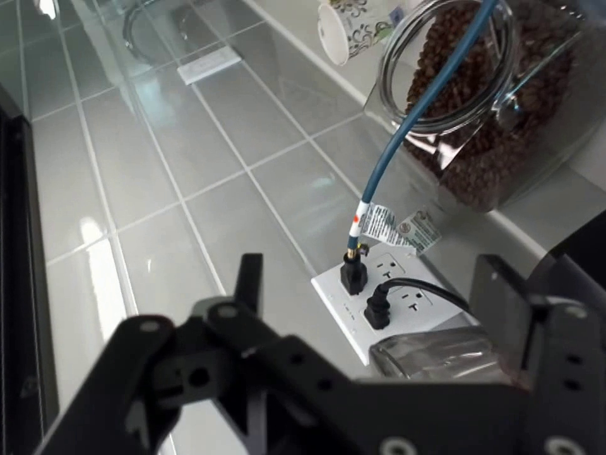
range offset the spot at x=81, y=352 behind the spot at x=454, y=146 (inches):
3.8
depth at the spot at x=605, y=431 (inches):
2.9
the spot at x=316, y=75 z distance from camera (inches):
31.7
